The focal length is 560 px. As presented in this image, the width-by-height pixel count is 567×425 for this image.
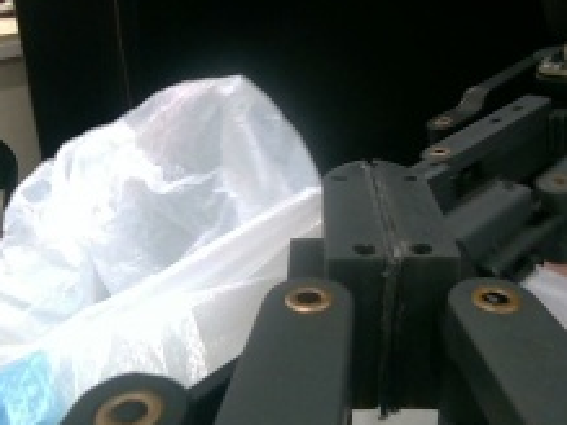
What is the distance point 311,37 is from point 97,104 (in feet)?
2.33

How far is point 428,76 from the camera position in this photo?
116.5 centimetres

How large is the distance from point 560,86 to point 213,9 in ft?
4.66

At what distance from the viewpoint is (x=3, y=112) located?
1648 mm

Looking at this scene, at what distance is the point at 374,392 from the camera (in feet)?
0.28

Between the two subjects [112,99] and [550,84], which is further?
[112,99]

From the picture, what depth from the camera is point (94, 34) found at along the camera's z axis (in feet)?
5.18

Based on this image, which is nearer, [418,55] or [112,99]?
[418,55]

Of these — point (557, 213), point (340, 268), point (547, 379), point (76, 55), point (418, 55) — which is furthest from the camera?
point (76, 55)

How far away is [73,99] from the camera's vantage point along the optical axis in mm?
1621

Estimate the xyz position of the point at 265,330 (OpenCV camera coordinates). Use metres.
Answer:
(-0.002, 0.014, 0.069)

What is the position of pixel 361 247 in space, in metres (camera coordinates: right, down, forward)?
(0.012, 0.005, 0.086)

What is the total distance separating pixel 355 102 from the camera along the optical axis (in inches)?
51.57

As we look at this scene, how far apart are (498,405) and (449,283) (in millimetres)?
25

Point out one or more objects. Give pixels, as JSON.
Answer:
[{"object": "bag", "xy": [159, 213]}]

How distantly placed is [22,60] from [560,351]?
1.82 m

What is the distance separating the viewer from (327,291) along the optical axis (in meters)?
0.08

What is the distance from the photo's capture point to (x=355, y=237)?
3.46 inches
